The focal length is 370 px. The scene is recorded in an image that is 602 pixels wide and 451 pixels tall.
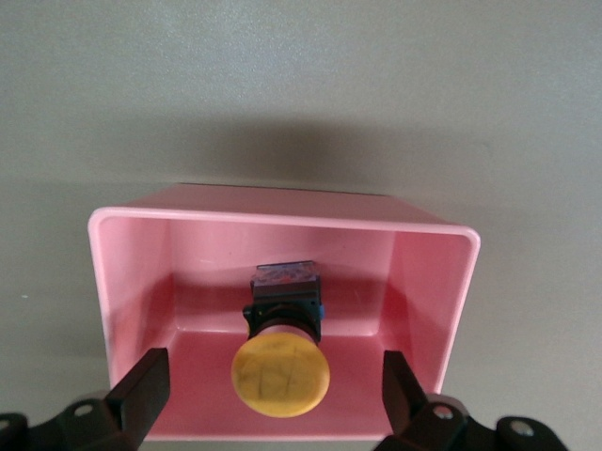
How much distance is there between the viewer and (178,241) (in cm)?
20.1

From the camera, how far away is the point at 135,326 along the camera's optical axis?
0.533 ft

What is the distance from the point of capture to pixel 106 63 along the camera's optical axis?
0.560 ft

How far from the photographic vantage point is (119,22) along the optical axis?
0.543 feet

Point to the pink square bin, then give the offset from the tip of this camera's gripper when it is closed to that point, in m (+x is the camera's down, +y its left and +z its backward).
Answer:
(132, 281), offset (-0.036, 0.063, 0.009)

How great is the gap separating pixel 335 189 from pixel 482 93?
3.57 inches

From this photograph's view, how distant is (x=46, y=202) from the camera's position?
0.191 meters

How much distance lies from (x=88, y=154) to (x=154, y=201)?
71 millimetres

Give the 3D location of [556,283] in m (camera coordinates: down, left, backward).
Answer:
(0.036, -0.162, -0.231)

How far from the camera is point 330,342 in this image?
226mm

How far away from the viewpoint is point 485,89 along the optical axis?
0.187 m

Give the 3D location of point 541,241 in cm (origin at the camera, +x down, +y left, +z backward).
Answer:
(0.9, -14.5, -22.0)

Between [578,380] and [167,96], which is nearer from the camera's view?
[167,96]

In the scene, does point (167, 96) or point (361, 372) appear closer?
point (167, 96)

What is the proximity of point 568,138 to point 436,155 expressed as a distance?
0.075 meters

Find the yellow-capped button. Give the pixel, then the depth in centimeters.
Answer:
(280, 376), 13.8 centimeters

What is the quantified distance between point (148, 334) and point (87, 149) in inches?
3.88

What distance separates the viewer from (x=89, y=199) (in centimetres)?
19.2

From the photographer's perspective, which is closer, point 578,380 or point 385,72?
point 385,72
